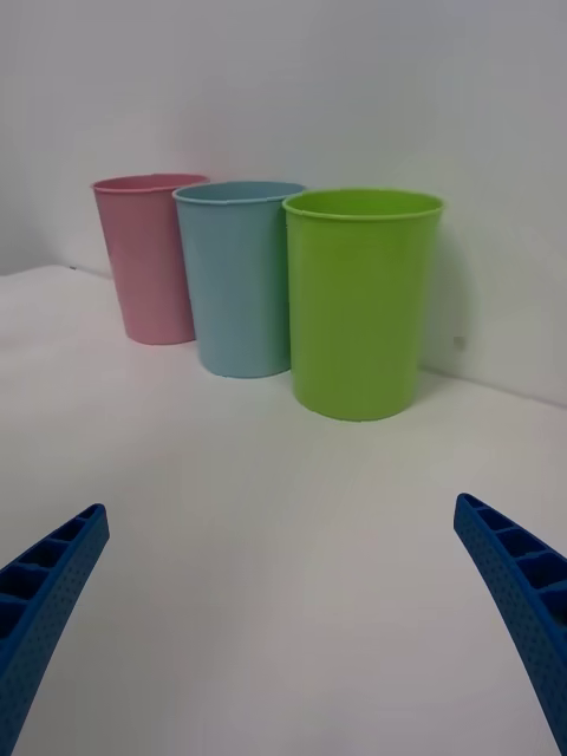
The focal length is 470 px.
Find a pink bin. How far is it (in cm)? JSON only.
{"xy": [149, 260], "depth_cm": 62.8}
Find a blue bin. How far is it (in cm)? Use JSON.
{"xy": [241, 277], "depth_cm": 53.5}
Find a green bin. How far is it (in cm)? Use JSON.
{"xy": [359, 306], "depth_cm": 44.9}
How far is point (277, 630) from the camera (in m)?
0.312
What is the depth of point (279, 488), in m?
0.430
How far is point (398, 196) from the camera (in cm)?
51.4
